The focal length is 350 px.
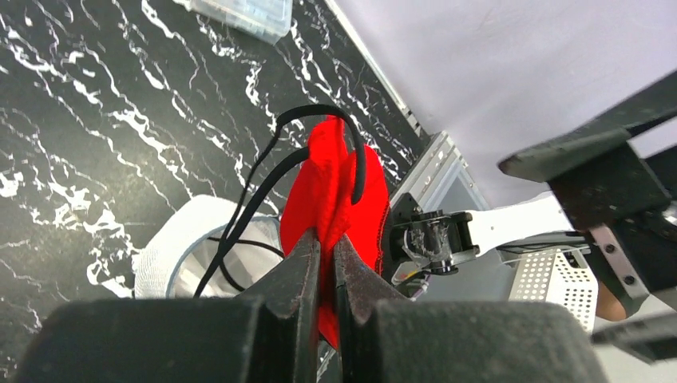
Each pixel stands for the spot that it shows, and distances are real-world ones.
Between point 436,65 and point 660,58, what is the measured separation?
30.5 centimetres

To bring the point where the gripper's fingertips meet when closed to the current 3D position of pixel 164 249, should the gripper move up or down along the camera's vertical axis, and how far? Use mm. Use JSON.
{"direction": "down", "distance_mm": 32}

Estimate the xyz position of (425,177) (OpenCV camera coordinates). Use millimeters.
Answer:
(179, -33, 666)

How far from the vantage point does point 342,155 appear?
12.6cm

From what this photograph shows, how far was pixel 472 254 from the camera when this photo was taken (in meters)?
0.46

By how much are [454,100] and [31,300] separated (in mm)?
670

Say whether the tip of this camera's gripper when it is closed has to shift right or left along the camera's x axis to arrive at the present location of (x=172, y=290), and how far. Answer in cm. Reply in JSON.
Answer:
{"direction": "left", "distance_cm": 13.6}

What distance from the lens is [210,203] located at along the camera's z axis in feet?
1.18

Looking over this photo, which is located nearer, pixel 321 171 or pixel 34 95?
pixel 321 171

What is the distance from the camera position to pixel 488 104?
616mm

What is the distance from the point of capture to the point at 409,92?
2.262ft

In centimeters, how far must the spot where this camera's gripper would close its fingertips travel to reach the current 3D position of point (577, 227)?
17.1

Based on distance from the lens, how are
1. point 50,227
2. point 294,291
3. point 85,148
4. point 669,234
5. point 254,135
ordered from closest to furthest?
point 294,291
point 669,234
point 50,227
point 85,148
point 254,135

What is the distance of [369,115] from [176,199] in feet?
1.17

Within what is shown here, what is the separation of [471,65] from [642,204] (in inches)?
18.22

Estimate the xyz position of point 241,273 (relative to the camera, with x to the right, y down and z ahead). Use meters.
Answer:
(-0.111, 0.096, 0.422)

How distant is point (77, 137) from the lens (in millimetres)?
354

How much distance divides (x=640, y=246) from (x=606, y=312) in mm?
813

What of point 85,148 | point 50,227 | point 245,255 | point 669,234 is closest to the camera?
point 669,234

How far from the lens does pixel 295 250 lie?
0.376 feet

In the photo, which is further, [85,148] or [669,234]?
[85,148]

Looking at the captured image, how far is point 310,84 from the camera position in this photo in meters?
0.55

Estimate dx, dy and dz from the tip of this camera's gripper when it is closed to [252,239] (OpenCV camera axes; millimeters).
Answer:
(-99, 39, 289)

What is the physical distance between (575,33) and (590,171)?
38.7 centimetres

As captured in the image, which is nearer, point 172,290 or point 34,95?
point 172,290

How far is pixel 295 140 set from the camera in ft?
1.67

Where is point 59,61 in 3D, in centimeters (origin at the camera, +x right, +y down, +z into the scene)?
(-28.6, -14.0, 35.7)
